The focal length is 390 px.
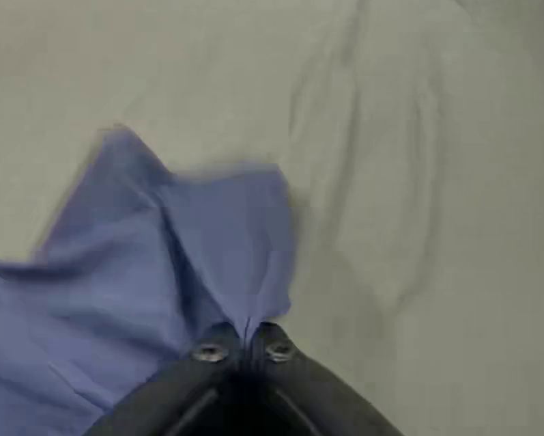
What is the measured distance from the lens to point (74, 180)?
0.231 metres

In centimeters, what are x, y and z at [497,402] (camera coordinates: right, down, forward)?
(12.7, 10.7, 18.2)

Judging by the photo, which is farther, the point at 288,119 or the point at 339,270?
the point at 288,119

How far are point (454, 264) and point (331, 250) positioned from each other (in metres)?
0.081

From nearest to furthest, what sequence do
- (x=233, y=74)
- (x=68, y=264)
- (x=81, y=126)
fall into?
1. (x=68, y=264)
2. (x=81, y=126)
3. (x=233, y=74)

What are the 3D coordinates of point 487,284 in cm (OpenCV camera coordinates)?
(13.6, 4.5, 22.2)

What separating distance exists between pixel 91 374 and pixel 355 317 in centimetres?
13.5

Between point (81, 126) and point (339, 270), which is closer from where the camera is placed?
point (339, 270)

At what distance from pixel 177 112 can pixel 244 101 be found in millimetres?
53

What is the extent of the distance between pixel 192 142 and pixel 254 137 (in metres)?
0.044

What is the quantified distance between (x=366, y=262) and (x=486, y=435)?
124 millimetres

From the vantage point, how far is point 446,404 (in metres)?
0.182

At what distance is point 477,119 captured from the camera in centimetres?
30.9

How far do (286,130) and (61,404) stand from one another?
0.223m

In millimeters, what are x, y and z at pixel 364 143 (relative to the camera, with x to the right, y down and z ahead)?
(69, -54, 277)

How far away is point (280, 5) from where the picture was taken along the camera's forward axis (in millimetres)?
387

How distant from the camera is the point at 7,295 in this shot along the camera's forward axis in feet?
0.535

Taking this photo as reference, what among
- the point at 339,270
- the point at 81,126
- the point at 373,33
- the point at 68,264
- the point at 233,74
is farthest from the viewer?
the point at 373,33

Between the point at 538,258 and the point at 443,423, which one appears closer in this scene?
the point at 443,423

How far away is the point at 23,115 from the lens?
0.840ft

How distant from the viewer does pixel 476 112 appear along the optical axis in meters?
0.314

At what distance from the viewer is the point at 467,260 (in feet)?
0.756

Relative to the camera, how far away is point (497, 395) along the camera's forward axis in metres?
0.184
